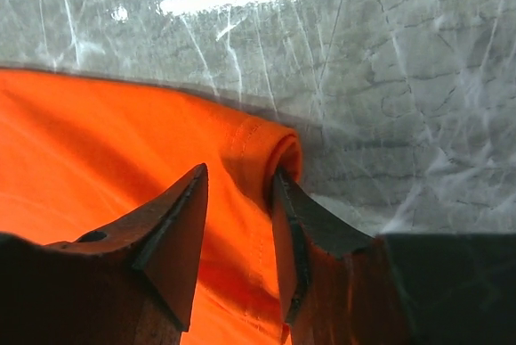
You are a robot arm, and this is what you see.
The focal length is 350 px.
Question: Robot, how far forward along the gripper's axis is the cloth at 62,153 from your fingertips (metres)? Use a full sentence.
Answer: In the pointing direction, the distance still to close between the jaws and the cloth at 62,153 is 0.043 m.

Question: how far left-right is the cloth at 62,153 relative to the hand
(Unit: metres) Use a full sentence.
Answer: To be in line with the cloth at 62,153, the fingertips should slide 0.111 m to the left.

